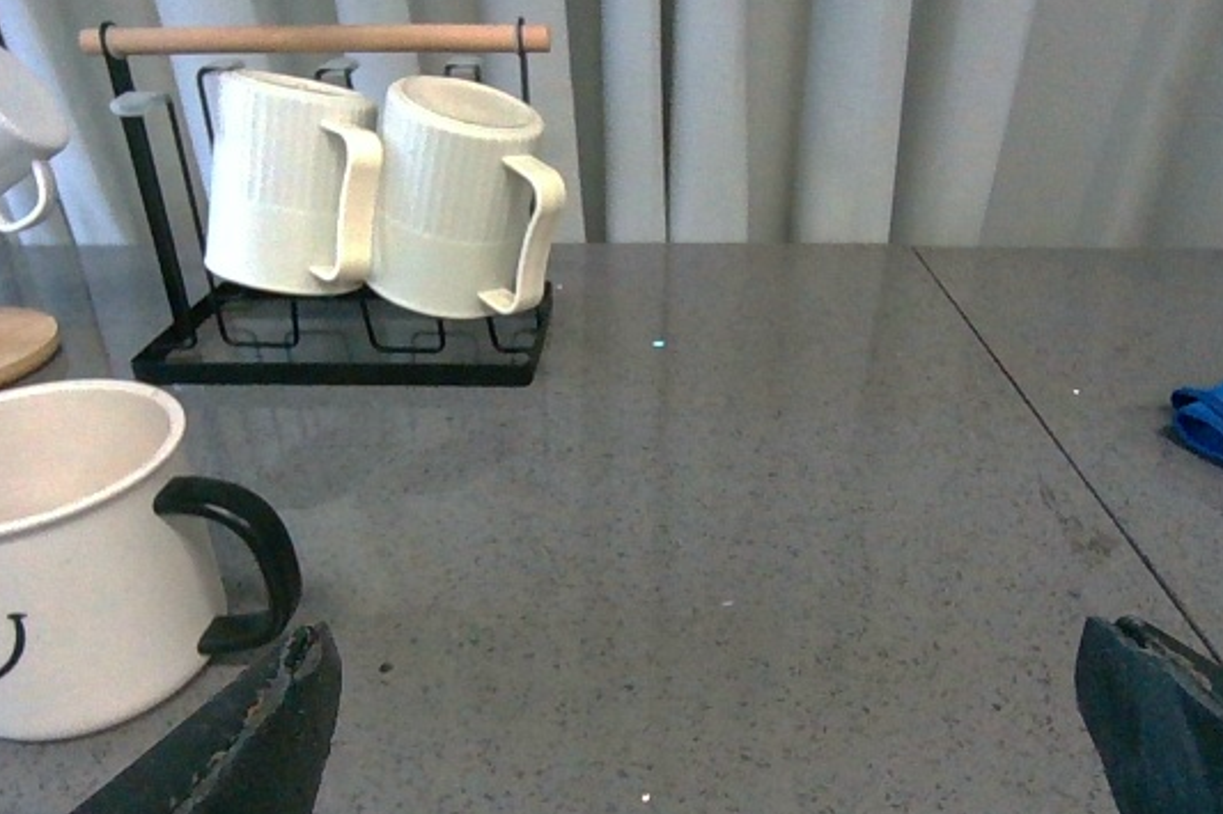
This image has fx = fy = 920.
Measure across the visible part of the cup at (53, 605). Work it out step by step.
Real span: about 11.9 cm
Edges: (7, 393), (82, 735)
Apparent span = sqrt((82 - 7)^2 + (735 - 393)^2) = 350 px
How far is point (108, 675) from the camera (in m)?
0.28
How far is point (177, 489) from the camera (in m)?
0.28
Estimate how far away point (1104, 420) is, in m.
0.46
